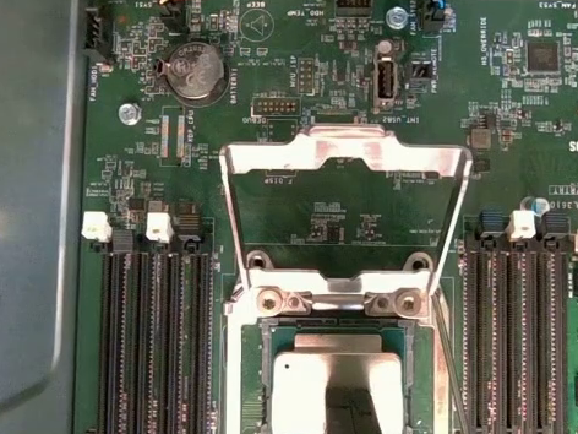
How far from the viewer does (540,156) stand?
16.4 cm

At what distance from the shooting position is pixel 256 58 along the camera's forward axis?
173 mm

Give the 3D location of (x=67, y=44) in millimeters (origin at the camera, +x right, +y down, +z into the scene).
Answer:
(-76, -59, 170)

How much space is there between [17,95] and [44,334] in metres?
0.075

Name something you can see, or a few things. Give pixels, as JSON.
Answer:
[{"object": "cpu cover", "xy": [345, 156]}]

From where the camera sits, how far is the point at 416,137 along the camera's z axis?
0.167m

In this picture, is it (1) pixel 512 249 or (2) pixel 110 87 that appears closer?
(1) pixel 512 249

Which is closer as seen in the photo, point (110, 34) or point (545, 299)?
point (545, 299)

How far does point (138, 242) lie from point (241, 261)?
0.124 feet

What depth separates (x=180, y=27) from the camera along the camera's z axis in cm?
17.2

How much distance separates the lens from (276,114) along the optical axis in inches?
6.75

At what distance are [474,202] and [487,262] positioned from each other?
0.070 ft

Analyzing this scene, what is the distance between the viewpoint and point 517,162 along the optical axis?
0.164 meters

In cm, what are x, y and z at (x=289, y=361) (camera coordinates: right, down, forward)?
(0.0, 4.7, 15.9)

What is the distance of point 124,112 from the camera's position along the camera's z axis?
0.175m

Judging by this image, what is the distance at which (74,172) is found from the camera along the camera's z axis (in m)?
0.173

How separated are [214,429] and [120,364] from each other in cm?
3.9
